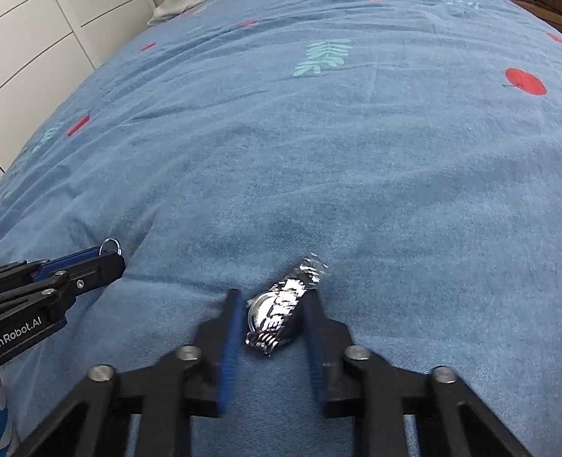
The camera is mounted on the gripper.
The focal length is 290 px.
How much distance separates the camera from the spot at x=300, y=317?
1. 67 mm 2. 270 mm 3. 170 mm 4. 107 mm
4
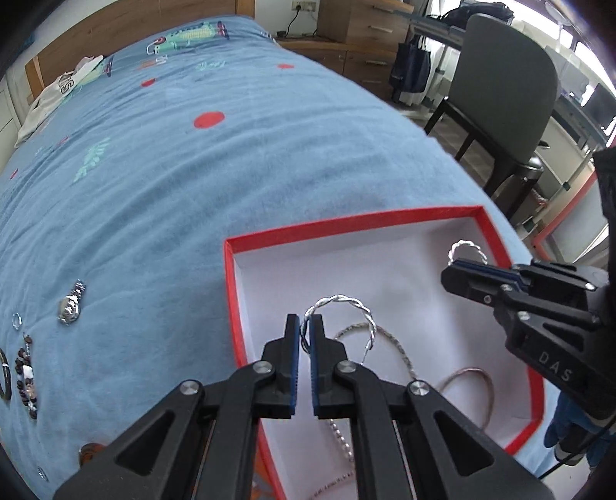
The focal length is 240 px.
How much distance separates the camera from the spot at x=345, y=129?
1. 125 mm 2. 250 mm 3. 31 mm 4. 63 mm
2
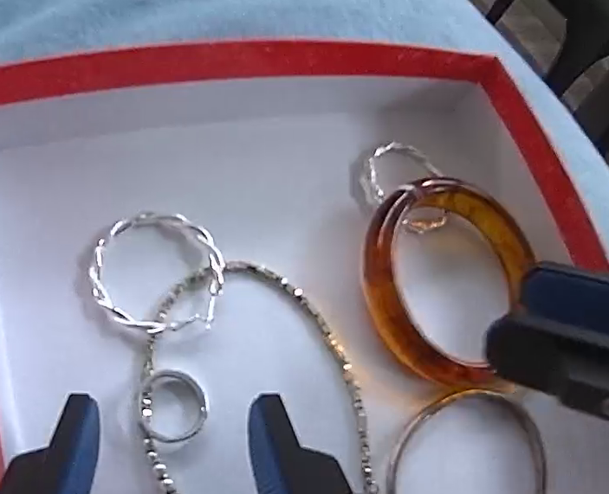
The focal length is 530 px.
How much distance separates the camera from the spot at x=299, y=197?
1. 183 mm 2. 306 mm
1
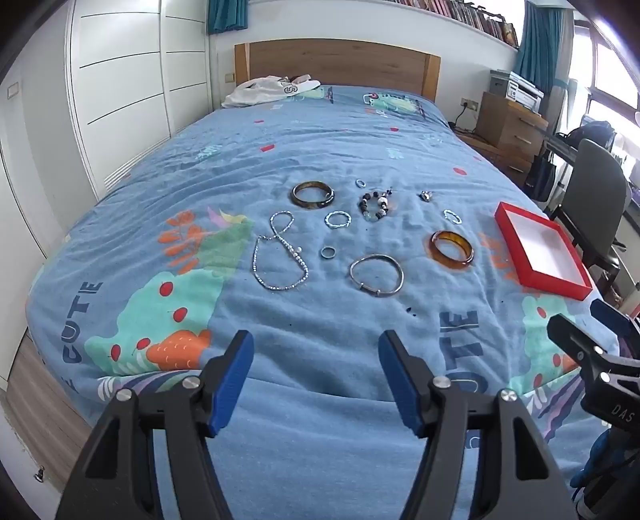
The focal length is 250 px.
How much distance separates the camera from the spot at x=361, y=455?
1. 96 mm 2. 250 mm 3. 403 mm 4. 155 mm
4
